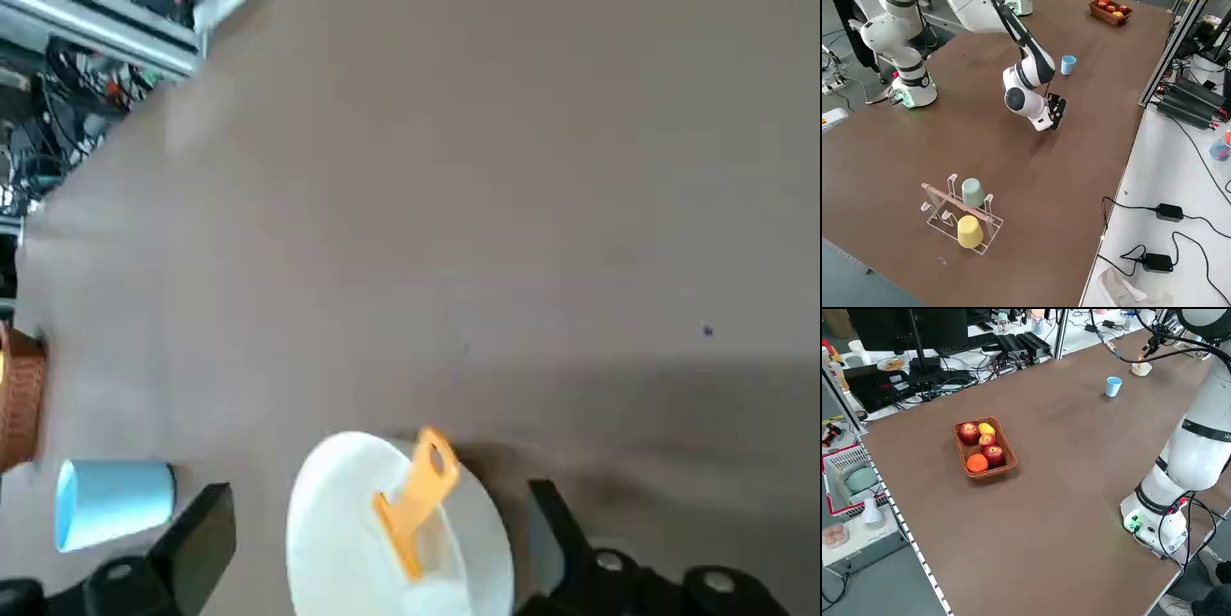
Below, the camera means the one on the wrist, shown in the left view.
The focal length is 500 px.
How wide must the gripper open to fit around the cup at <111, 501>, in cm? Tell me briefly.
Something like 6.8cm.
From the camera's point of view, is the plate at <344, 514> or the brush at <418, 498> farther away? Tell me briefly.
The plate is deeper.
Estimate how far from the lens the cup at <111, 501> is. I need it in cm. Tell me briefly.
About 42.6cm from the camera.
